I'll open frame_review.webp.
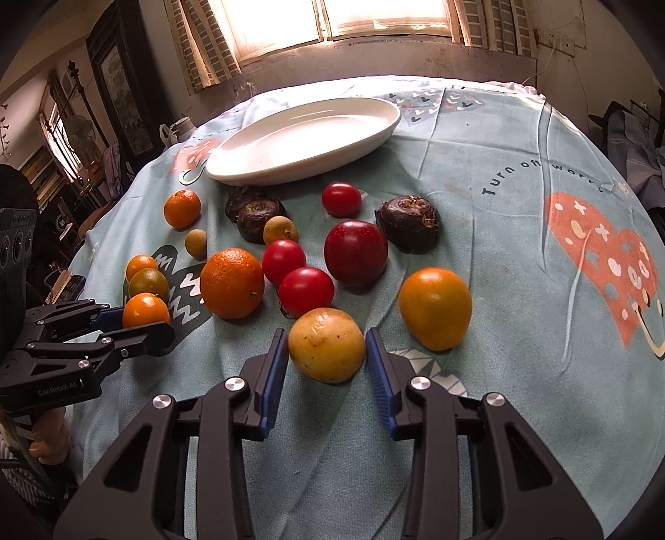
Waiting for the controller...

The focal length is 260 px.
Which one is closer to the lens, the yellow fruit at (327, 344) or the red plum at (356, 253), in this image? The closer one is the yellow fruit.
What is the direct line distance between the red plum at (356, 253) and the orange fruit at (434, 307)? It's about 5.3cm.
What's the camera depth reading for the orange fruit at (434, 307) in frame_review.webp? Estimated at 11.0cm.
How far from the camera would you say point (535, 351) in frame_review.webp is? I'd estimate 9.5cm.
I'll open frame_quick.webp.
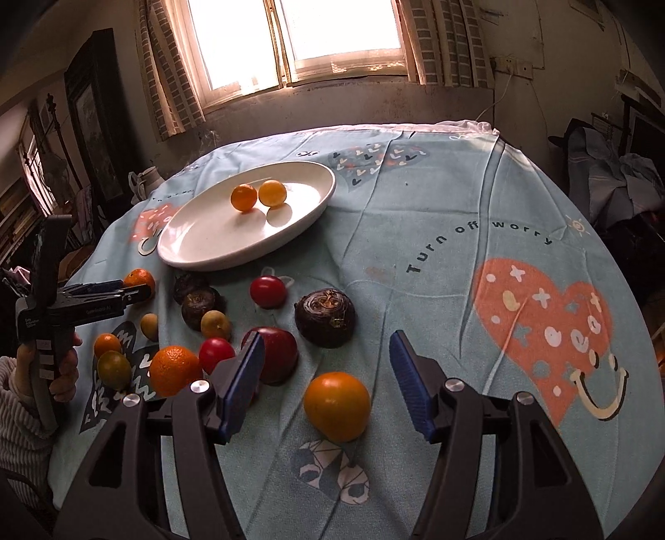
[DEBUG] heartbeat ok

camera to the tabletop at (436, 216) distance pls Around 25.4cm.
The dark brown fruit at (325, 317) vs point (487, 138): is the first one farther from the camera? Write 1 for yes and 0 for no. 0
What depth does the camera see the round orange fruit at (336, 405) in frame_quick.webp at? About 12.1cm from the camera.
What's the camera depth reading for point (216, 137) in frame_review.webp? Roughly 44.0cm.
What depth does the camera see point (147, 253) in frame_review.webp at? Around 24.9cm.
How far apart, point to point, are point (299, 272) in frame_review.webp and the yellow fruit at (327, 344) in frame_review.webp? I get 5.1cm.
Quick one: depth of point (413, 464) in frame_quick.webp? About 10.4cm from the camera.
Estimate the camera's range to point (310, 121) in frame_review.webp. The depth is 35.9cm.
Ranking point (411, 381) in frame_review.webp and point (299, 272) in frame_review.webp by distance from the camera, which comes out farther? Point (299, 272) in frame_review.webp is further away.
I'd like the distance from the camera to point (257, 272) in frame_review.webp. 15.4cm or so.
